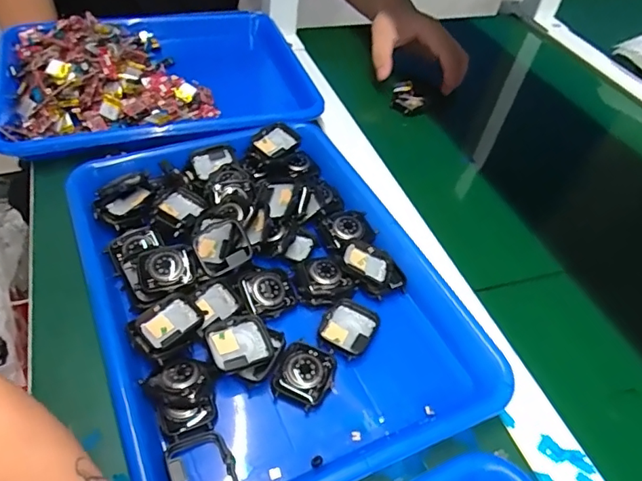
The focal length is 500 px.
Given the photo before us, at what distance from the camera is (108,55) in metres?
0.507

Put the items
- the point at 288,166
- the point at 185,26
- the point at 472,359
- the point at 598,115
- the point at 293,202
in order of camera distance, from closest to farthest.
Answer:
the point at 472,359 < the point at 293,202 < the point at 288,166 < the point at 185,26 < the point at 598,115

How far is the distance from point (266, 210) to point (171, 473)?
0.209 metres

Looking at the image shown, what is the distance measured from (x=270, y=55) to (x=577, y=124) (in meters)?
0.512

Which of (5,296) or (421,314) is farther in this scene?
(5,296)

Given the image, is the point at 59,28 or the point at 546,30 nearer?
the point at 59,28

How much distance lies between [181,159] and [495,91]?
0.637 metres

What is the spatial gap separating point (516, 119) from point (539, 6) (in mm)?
187

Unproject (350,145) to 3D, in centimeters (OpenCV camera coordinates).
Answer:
(3.8, -12.6, 66.7)

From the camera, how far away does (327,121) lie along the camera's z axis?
2.134ft

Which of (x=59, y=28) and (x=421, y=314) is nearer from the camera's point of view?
(x=421, y=314)

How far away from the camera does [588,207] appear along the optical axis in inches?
35.24

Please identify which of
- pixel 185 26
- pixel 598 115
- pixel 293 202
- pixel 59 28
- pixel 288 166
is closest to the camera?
pixel 293 202

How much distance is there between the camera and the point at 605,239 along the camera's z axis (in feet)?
2.931

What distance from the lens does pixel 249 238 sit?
15.85 inches

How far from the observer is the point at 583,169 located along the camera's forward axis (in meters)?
0.875

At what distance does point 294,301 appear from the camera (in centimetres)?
38.3

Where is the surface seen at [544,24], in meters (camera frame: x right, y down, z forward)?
(0.338, -0.330, 0.789)

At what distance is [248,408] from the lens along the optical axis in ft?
1.111

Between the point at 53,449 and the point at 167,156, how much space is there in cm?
28.4

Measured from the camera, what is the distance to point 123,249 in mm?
389

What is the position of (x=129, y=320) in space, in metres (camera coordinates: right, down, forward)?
(-0.138, 0.058, 0.354)

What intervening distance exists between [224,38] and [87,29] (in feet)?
0.569
